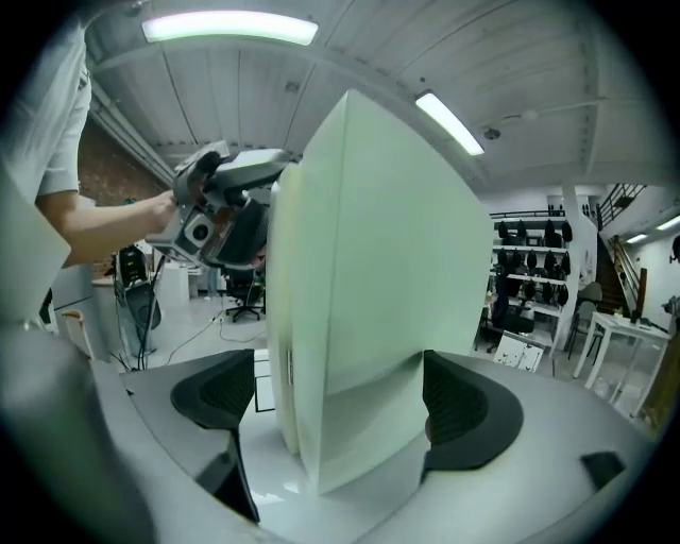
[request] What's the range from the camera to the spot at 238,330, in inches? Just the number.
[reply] 80.1
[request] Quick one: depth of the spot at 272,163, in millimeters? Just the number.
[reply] 111
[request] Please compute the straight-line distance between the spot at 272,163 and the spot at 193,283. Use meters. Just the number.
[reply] 4.675
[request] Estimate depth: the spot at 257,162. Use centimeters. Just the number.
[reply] 11.1
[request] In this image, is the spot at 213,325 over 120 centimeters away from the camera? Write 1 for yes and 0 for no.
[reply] 1
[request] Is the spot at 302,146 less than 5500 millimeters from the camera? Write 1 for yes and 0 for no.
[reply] 1
